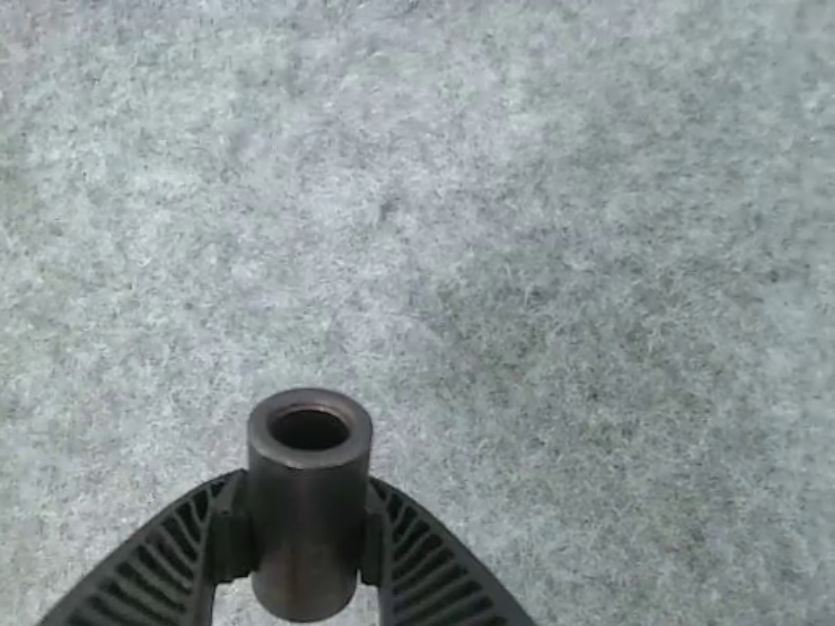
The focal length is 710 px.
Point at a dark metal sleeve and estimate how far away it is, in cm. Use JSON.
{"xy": [308, 500], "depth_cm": 11.1}
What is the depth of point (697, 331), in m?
0.195
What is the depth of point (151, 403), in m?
0.225
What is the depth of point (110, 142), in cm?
24.4
